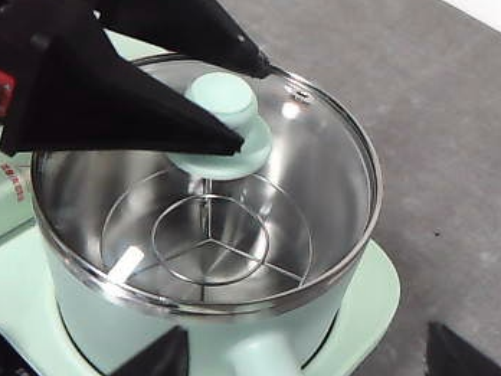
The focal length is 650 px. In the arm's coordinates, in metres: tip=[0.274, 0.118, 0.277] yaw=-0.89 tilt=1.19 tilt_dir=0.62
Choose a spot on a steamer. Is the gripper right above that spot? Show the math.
Steamer: pixel (212, 234)
Where the gripper would land: below the picture
Gap right in the picture ≈ -0.029 m
Gap up in the picture ≈ 0.163 m
Picture right, in the arm's axes = (cos(yaw), sin(yaw)) = (cos(-0.89), sin(-0.89)) = (0.629, -0.777)
Picture up, in the arm's axes = (-sin(yaw), cos(yaw)) = (0.777, 0.629)
Move = gap right * picture right + gap up * picture up = -0.029 * (0.629, -0.777) + 0.163 * (0.777, 0.629) = (0.108, 0.125) m
Target = tip + move = (0.274, 0.118) + (0.108, 0.125) = (0.382, 0.243) m
Distance to move = sqrt(0.108^2 + 0.125^2) = 0.165 m
Lined up (within 0.02 m)? 0.165 >= 0.02, so no
